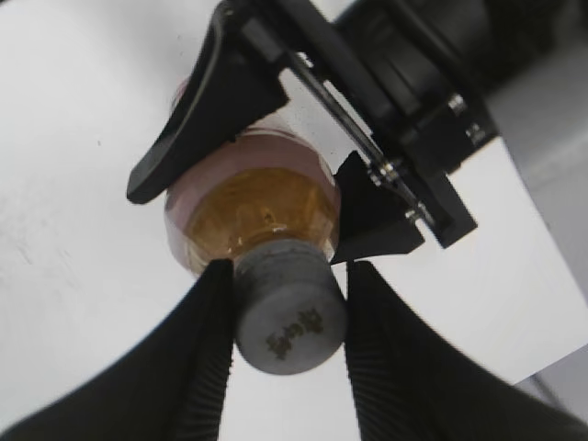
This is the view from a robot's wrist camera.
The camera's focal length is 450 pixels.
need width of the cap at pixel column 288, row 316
2.6 centimeters
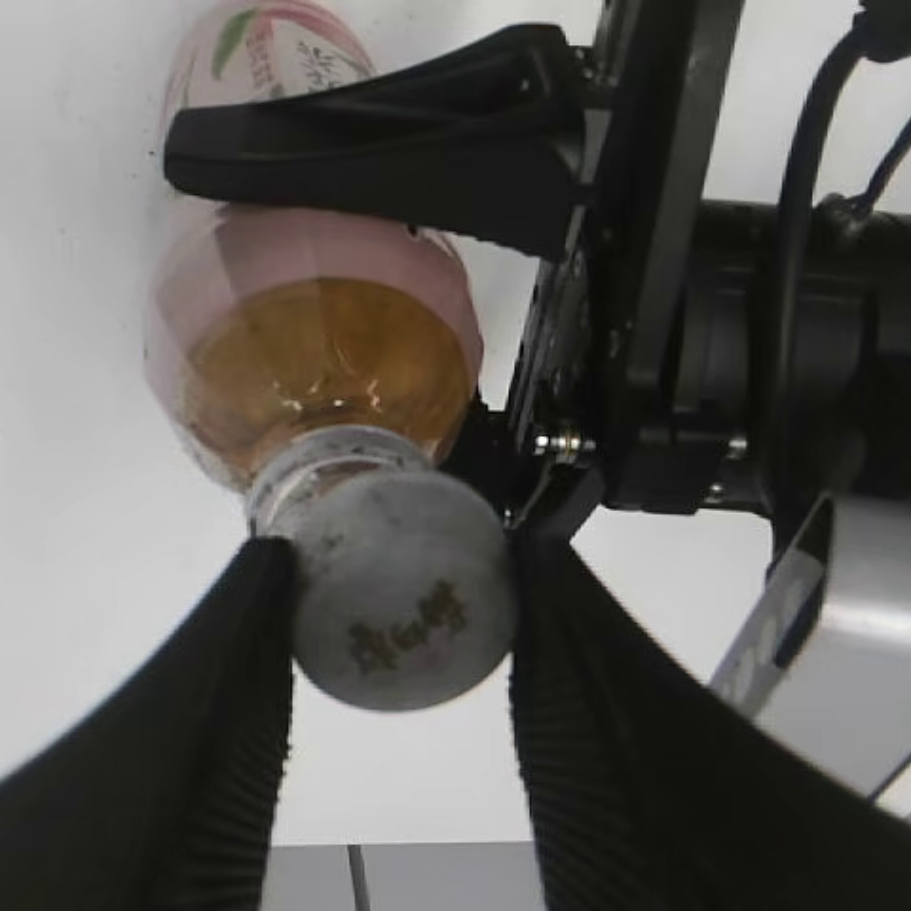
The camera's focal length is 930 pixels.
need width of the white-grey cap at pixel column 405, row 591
2.6 centimeters
